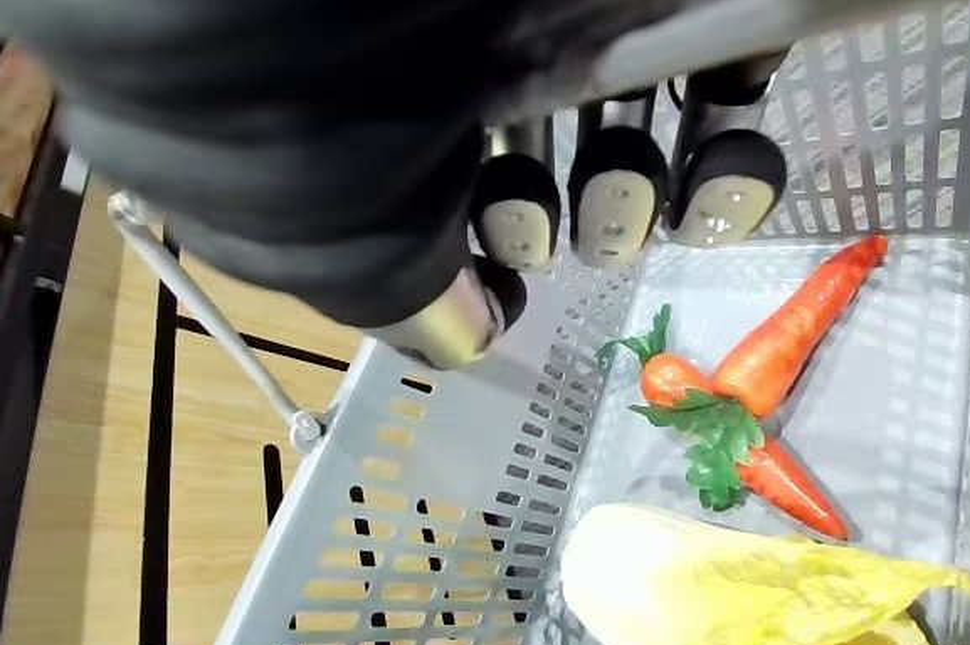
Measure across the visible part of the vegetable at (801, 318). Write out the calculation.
Physical size: about 12.0 cm
Endpoints: (738, 398), (867, 237)
Apparent size = sqrt((867 - 738)^2 + (398 - 237)^2) = 206 px
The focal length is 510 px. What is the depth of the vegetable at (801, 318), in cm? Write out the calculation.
Depth = focal length * physical size / apparent size = 510 * 12.0 / 206 = 29.7 cm
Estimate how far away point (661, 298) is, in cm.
35.8
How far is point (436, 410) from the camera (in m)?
0.245
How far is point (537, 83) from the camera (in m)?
0.064
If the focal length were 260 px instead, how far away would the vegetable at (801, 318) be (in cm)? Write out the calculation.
Depth = focal length * physical size / apparent size = 260 * 12.0 / 206 = 15.1 cm
